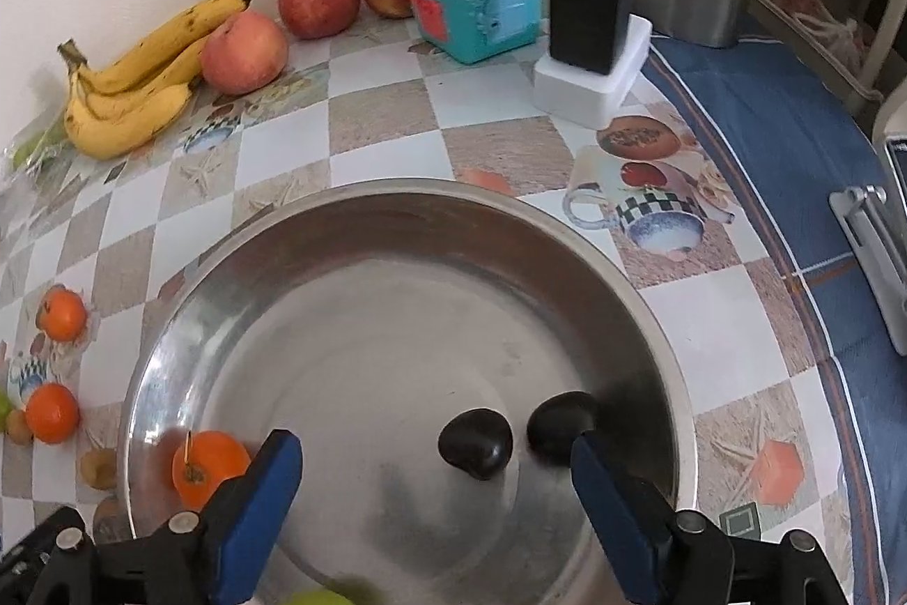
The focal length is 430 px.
Quick one: the steel bowl near 363,314 or the dark fruit near 476,443, which is farther out from the camera?
The steel bowl.

Tell me the width of the dark fruit near 476,443 in the real world.
0.026 m.

Measure the dark fruit near 476,443 to the steel bowl near 363,314, straight line.
0.081 m.

